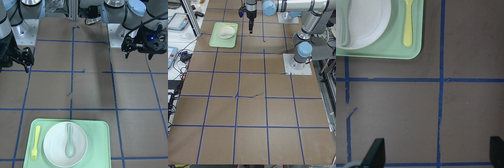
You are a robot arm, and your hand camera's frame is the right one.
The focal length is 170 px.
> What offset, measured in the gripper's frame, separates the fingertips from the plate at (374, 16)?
It needs 13.6 centimeters left, 18.6 centimeters up and 28.8 centimeters forward.
